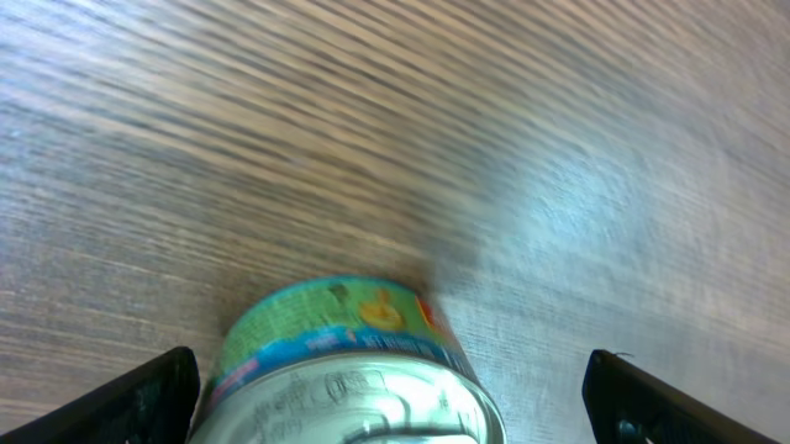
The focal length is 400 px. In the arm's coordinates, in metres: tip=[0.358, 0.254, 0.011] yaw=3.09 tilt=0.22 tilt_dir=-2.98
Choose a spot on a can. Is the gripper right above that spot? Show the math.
Can: at (341, 370)
Where the gripper would land: (390, 367)
Offset right in the picture ≈ -0.013 m
Offset up in the picture ≈ 0.011 m
Picture right, in the arm's axes = (cos(yaw), sin(yaw)) = (cos(3.09), sin(3.09)) = (-0.999, 0.052)
Picture up, in the arm's axes = (-sin(yaw), cos(yaw)) = (-0.052, -0.999)
Move = offset right · picture right + offset up · picture up = -0.013 · (-0.999, 0.052) + 0.011 · (-0.052, -0.999) = (0.012, -0.012) m
Goal = tip + move = (0.358, 0.254) + (0.012, -0.012) = (0.370, 0.242) m
Length of the move = √(0.012² + (-0.012)²) = 0.017 m
Lined up (within 0.02 m)? 0.017 < 0.02, so yes
